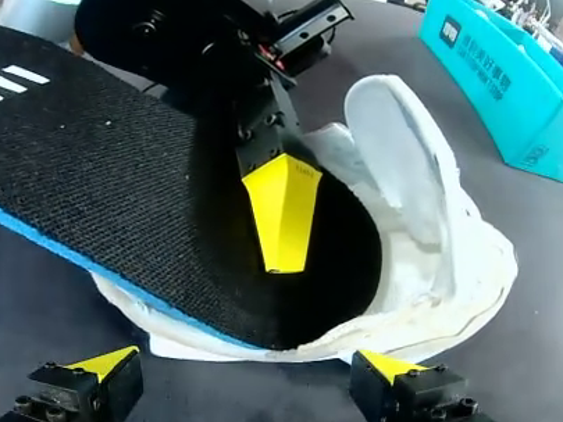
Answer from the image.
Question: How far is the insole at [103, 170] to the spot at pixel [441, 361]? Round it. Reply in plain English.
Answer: Between the insole at [103, 170] and the spot at pixel [441, 361], the distance is 25 cm.

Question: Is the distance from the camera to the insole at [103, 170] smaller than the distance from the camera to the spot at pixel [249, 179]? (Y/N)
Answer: Y.

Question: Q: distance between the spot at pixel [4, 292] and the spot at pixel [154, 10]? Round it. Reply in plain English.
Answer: The Euclidean distance from the spot at pixel [4, 292] to the spot at pixel [154, 10] measures 27 cm.

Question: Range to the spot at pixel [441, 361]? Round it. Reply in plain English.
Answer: Measured from the camera, the spot at pixel [441, 361] is 19 cm away.

